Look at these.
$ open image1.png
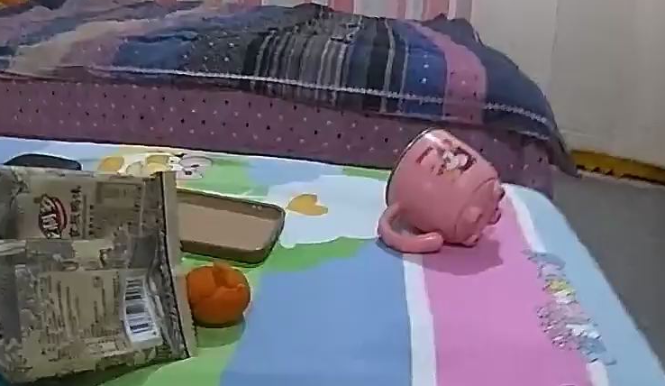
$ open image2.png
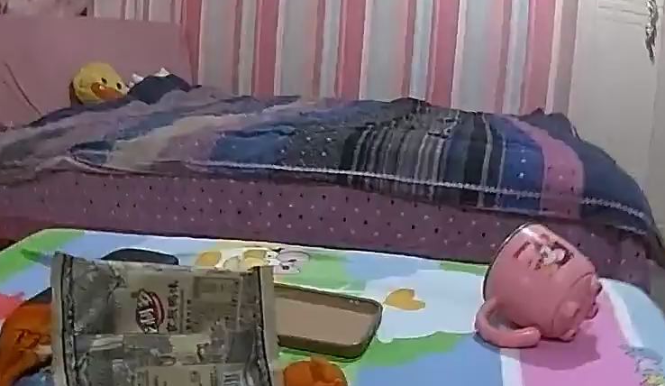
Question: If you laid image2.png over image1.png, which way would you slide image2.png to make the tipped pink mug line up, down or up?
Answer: up

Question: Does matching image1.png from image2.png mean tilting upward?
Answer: no

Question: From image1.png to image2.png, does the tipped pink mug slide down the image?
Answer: yes

